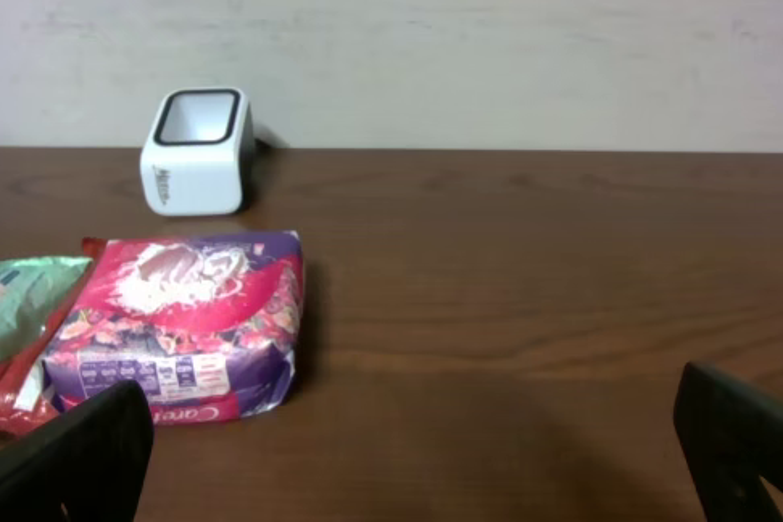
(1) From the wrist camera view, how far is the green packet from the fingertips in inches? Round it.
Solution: I estimate 13 in.
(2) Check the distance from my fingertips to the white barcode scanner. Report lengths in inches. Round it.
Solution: The fingertips are 17 in from the white barcode scanner.
